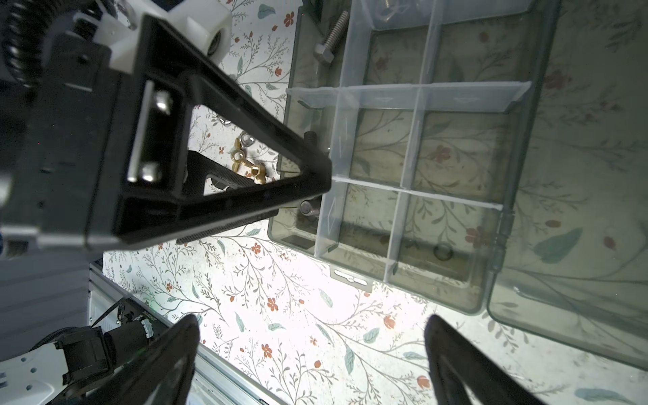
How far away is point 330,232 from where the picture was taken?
0.767ft

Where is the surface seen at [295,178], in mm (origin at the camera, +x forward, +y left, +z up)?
(96, 7, 7)

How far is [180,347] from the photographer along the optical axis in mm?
76

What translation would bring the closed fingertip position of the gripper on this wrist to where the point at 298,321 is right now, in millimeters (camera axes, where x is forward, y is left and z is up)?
(196, 18, -98)

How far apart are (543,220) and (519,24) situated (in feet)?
0.489

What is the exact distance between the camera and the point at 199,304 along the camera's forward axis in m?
0.384

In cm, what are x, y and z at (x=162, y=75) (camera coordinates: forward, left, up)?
(6.9, 4.6, 3.5)

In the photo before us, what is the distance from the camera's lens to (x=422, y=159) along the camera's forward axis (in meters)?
0.219

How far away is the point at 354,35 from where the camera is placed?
0.198 meters

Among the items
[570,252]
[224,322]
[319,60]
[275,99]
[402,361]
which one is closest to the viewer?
[570,252]

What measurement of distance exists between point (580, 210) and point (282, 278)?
0.288 m

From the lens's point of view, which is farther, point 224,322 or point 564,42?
point 224,322

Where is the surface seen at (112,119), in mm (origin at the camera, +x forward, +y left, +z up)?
(62, 54, 20)

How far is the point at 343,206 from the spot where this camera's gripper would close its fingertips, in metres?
0.168

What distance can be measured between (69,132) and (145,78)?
0.029 m

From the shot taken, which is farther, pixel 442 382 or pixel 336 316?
pixel 336 316

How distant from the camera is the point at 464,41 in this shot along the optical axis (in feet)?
0.661

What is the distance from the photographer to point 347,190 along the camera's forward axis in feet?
0.829

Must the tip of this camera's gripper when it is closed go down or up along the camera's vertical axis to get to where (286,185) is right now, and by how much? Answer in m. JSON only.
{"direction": "up", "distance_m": 0.055}

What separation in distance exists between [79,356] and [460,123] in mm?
595

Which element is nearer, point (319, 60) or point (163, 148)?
point (163, 148)

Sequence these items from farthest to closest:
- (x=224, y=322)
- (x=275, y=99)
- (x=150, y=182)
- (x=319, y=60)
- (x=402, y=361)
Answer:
(x=224, y=322), (x=275, y=99), (x=319, y=60), (x=402, y=361), (x=150, y=182)

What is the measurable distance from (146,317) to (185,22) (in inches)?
20.83

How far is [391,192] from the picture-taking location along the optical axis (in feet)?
0.762

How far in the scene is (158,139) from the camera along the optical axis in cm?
7.2

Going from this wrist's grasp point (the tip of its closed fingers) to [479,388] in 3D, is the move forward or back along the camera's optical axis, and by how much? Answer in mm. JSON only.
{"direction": "back", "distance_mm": 25}

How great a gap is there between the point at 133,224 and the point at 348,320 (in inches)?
9.75
